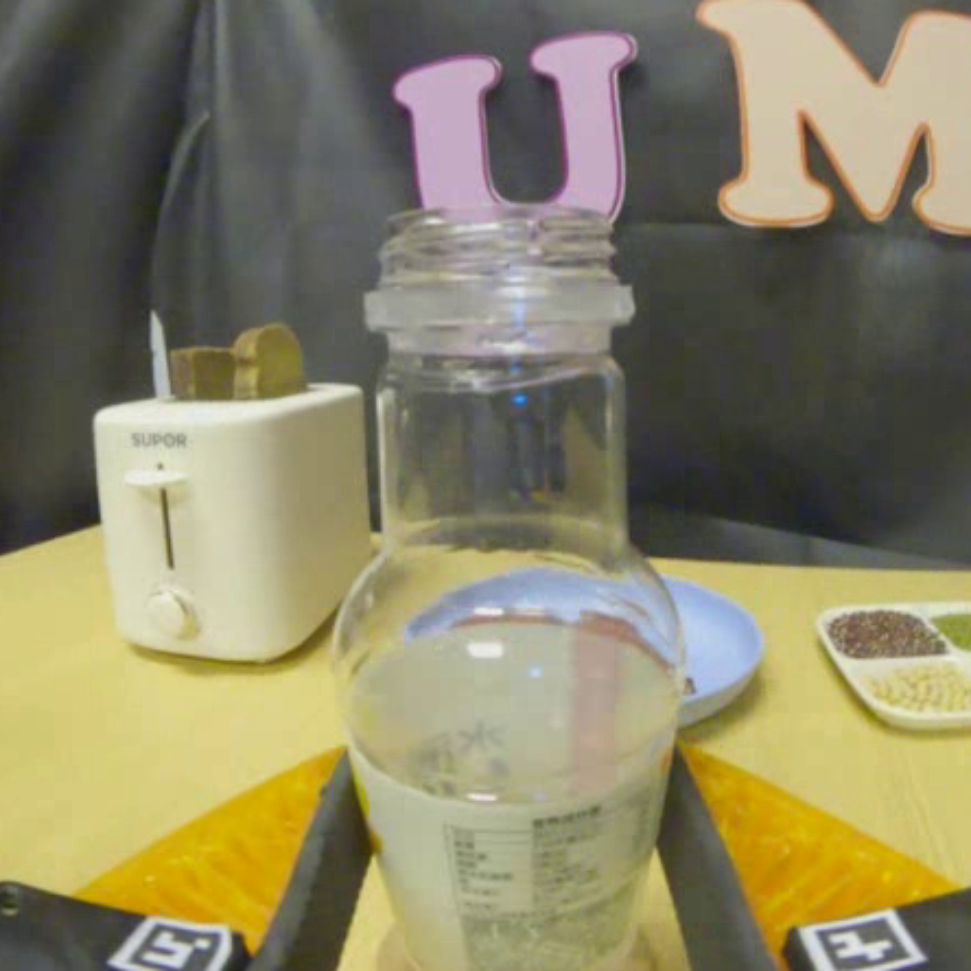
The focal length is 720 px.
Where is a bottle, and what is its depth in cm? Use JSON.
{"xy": [504, 622], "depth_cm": 10.4}
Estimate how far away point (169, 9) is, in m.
0.792
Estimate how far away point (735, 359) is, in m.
0.695
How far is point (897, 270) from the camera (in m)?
0.608
